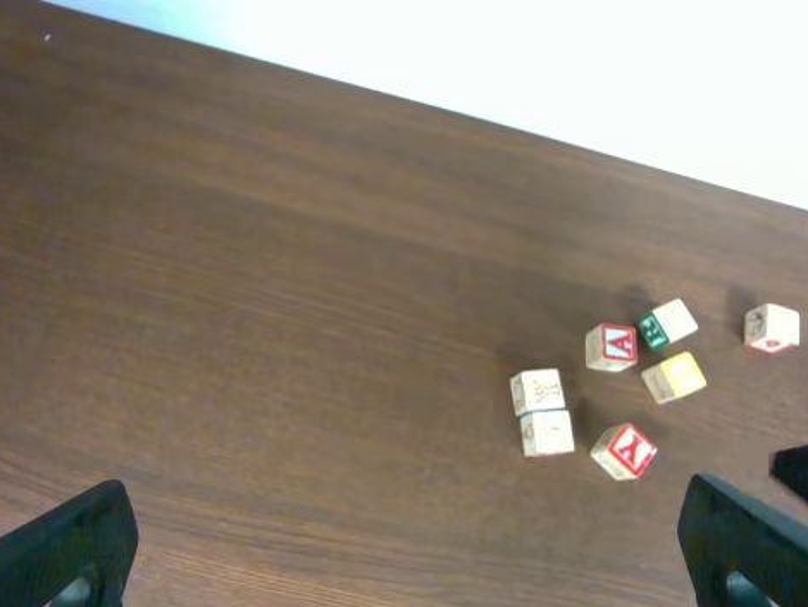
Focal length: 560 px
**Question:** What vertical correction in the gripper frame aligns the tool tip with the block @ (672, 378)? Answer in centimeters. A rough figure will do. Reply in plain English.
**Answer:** In the end effector's frame, the vertical correction needed to align with the block @ (672, 378) is 17 cm down.

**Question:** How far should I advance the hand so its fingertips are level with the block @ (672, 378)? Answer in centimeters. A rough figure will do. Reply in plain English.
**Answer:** To be level with the block @ (672, 378), the gripper must still advance 31 cm.

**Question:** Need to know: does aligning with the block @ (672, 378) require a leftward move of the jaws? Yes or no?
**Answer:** No.

